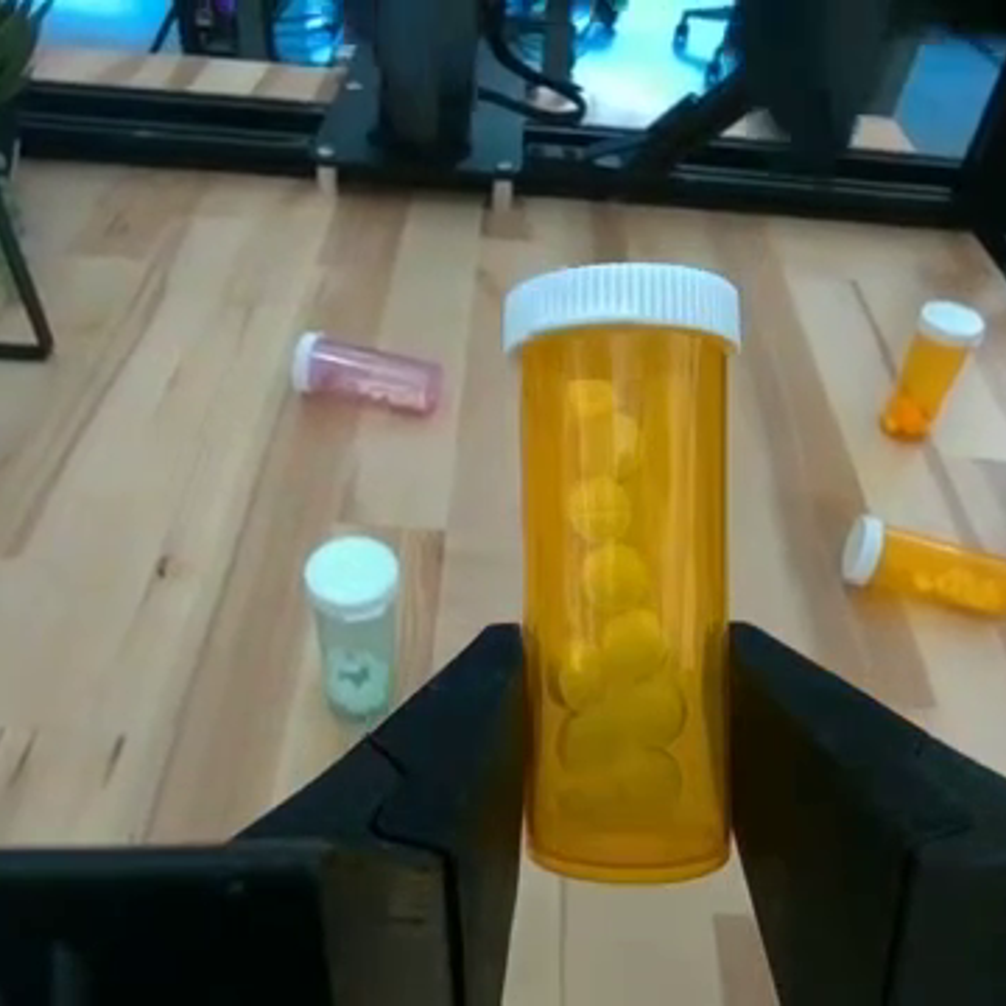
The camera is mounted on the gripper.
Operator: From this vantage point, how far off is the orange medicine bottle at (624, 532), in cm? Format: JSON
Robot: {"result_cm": 9.4}
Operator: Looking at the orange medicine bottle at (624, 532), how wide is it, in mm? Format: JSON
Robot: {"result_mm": 22}
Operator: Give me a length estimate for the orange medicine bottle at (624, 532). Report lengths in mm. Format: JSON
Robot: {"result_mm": 62}
